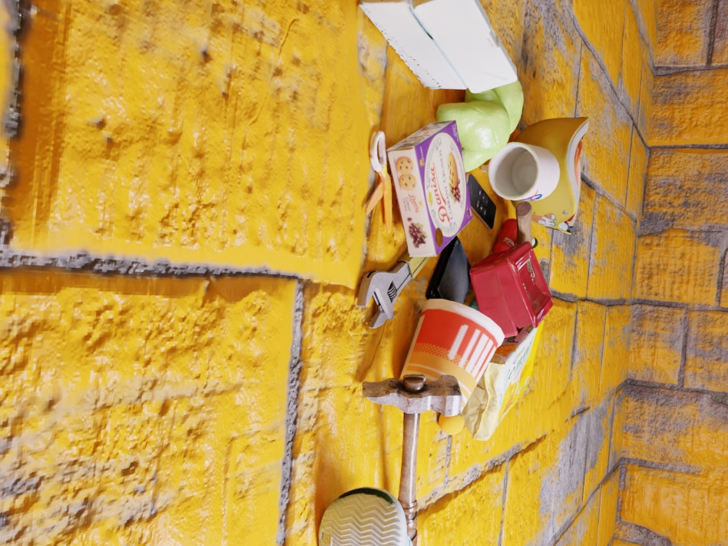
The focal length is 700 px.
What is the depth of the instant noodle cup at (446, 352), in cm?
96.9
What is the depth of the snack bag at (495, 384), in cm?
123.3
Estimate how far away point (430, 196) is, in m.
0.91
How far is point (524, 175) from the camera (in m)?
1.12
